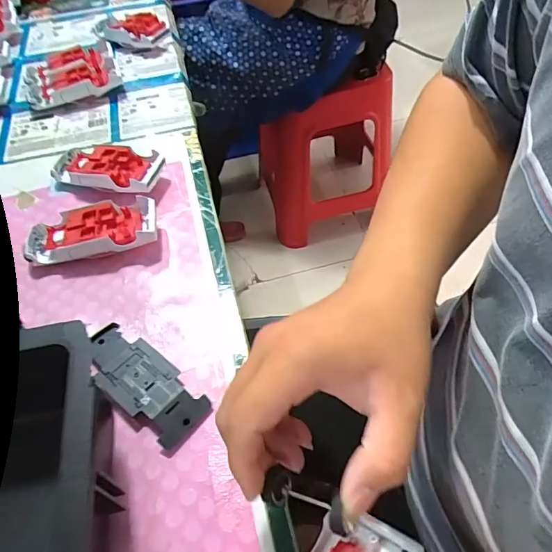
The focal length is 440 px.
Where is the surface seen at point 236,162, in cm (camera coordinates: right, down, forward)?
(-14.7, -41.7, 161.9)

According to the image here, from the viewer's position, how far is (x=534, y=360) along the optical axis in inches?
9.34

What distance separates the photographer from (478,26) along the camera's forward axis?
30.0 cm

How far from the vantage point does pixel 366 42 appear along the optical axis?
98.7cm

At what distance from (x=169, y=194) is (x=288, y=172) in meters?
1.043

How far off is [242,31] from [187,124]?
1.490 feet

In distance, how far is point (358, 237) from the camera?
4.548 feet

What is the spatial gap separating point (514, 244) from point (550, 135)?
0.057 metres

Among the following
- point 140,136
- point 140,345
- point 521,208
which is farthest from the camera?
point 140,136

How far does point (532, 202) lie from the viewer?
219 millimetres

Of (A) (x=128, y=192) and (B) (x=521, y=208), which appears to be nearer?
(B) (x=521, y=208)

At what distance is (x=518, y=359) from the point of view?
0.810ft

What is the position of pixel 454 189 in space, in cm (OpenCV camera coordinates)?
(12.6, -6.1, 31.2)

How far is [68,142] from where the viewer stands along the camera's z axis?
1.813 feet

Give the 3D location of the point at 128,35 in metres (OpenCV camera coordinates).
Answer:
(-0.220, -0.360, 0.661)

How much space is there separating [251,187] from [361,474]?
4.481ft

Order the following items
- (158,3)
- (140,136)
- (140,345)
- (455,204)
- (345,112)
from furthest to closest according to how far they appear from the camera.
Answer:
(345,112) > (158,3) > (140,136) > (140,345) > (455,204)

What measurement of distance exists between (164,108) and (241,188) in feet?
2.999

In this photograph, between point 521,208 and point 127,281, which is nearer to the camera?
point 521,208

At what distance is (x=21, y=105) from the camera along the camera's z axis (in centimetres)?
59.1

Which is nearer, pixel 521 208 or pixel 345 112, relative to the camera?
pixel 521 208

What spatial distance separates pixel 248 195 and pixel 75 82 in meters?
0.908

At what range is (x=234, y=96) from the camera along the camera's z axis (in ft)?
3.192
